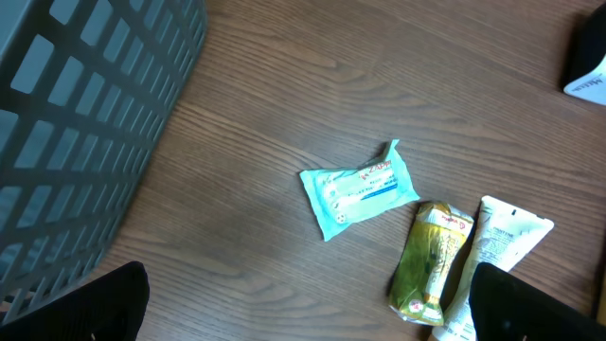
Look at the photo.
- Report the horizontal and vertical correction that brings the gripper in line with the grey slatted basket located at (99, 55). Answer in centimetres. Reply in plain English.
- To line the gripper up with the grey slatted basket located at (99, 55), it should move 11.9cm left and 5.5cm up.
- Give the straight-line distance between the teal packet located at (352, 194) and the tool tip. Answer in centimetres. Reply in plain English.
- Distance from the claw tips to the teal packet located at (352, 194) is estimated at 25.9cm.
- Would moving the gripper 8cm in its pointing direction leave it still before the grey slatted basket located at (99, 55)? Write 1 for yes and 0 for no.
- 1
